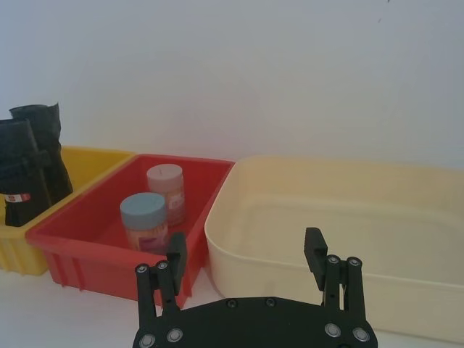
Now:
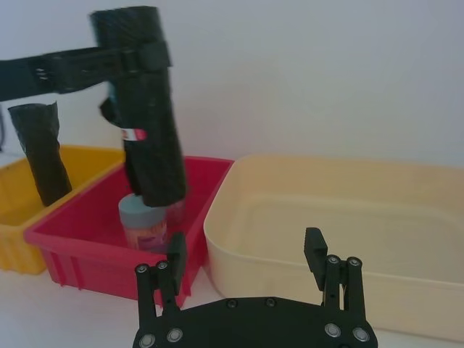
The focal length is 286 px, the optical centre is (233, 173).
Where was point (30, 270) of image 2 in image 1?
[32, 271]
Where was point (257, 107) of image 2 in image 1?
[258, 109]
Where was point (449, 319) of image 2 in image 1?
[448, 320]
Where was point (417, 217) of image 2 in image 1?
[417, 218]
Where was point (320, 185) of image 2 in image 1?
[320, 186]
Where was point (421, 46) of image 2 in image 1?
[420, 48]
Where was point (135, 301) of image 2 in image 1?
[136, 302]
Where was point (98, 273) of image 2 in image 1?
[99, 274]
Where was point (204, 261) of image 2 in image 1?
[204, 262]
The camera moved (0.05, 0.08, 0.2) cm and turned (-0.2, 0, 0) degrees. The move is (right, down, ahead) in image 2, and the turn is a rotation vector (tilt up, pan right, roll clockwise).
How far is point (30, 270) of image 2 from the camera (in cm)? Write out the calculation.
Same point in image 1: (32, 271)
Lens distortion: small
With the camera's turn undone = (32, 271) rotated by (0.2, 0, 0) degrees = (32, 270)
Shift in x = 32 - 30 = 2 px, too small to triangulate
Depth ≈ 32.6 cm
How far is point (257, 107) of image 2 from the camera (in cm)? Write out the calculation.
Same point in image 1: (258, 109)
Lens distortion: small
With the camera's turn undone = (258, 109) rotated by (0.2, 0, 0) degrees = (258, 108)
Shift in x = 258 - 257 = 1 px, too small to triangulate
Depth ≈ 49.8 cm
